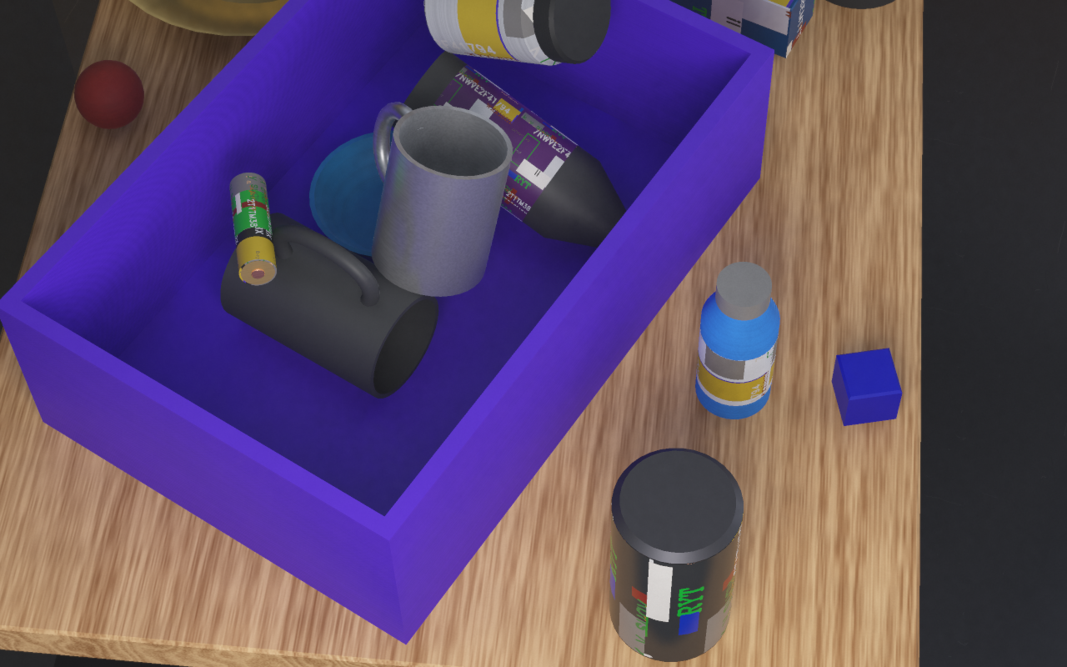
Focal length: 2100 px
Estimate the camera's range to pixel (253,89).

It's about 1.23 meters away.

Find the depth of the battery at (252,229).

That's 1.17 meters.

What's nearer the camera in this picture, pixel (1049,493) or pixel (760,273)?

It's pixel (760,273).

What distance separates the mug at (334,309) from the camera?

That's 1.18 meters.

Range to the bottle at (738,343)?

It's about 1.15 meters away.

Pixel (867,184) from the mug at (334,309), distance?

approx 0.35 meters

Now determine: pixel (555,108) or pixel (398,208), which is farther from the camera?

The farther one is pixel (555,108).

